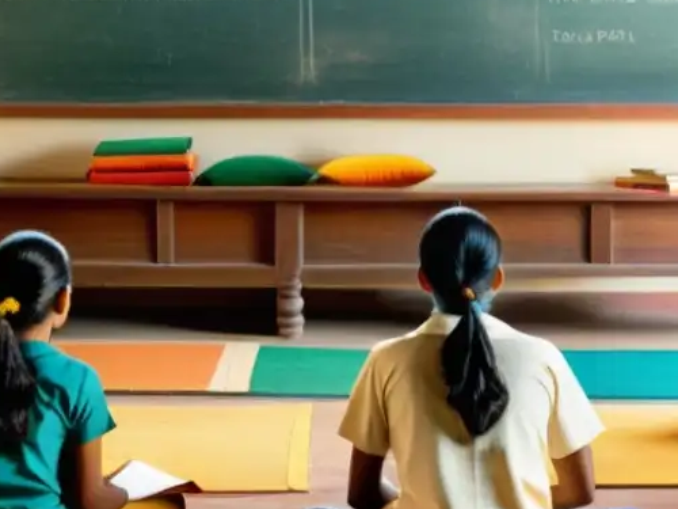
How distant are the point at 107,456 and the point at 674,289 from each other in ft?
10.7

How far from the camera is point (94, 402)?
130 inches

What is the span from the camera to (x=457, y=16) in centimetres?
714

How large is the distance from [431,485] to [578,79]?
14.3 feet

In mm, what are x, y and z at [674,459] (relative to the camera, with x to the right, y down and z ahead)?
(903, 551, 4649)

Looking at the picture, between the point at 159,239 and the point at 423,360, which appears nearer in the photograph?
the point at 423,360

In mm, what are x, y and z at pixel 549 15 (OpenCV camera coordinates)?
(877, -993, 7139)

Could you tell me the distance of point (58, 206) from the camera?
22.1ft

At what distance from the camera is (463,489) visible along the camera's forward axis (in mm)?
3036

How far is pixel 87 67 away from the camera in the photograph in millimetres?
7204

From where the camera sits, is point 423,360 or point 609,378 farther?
point 609,378

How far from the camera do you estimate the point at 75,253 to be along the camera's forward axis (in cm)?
678

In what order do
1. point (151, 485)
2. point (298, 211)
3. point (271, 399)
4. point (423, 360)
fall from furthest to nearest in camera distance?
point (298, 211), point (271, 399), point (151, 485), point (423, 360)

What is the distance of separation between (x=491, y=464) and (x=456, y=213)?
0.45 m

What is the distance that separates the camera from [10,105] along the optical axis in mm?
7166

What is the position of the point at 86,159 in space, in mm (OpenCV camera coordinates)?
(-1051, -395, 7219)

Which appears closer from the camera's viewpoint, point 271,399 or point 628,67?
point 271,399

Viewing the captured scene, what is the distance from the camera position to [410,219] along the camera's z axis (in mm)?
6717

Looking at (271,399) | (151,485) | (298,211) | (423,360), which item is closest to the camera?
(423,360)

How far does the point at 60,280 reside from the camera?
131 inches

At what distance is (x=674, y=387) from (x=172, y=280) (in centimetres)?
210

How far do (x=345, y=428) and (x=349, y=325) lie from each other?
3.79 meters

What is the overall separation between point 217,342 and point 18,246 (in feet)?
10.8
